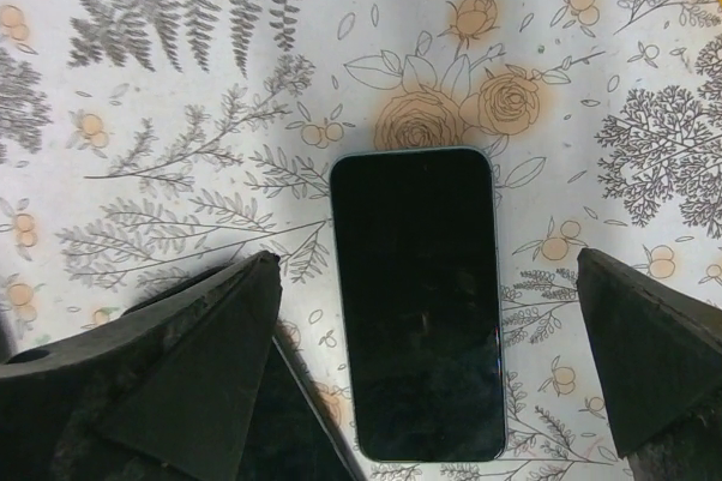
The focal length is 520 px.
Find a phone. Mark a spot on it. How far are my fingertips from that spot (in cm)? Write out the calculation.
Where the fingertips would meet: pixel (428, 263), depth ≈ 14.9 cm
Phone: pixel (409, 196), depth ≈ 22.3 cm
Ahead = object depth − fingertip depth = 22.3 − 14.9 = 7.4 cm
Right of the fingertips ≈ -0.8 cm
Down from the fingertips ≈ -2.0 cm
Total distance = √(ahead² + right² + down²) = √(7.4² + (-0.8)² + (-2.0)²) = 7.7 cm
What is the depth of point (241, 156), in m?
0.236
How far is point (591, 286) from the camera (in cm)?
13.6
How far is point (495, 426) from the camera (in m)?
0.236
